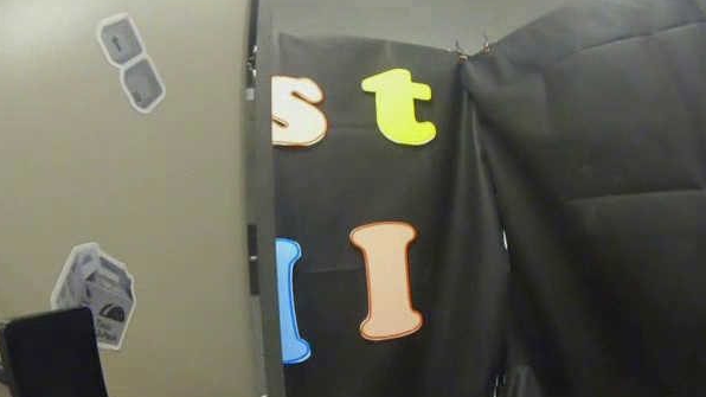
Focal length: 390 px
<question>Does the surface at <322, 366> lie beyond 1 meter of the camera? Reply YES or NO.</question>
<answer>NO.</answer>
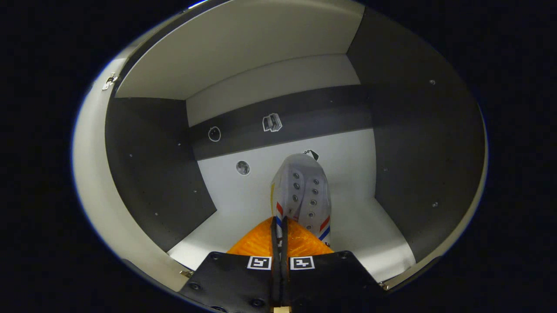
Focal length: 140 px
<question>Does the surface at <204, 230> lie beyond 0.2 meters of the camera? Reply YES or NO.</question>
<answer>YES.</answer>
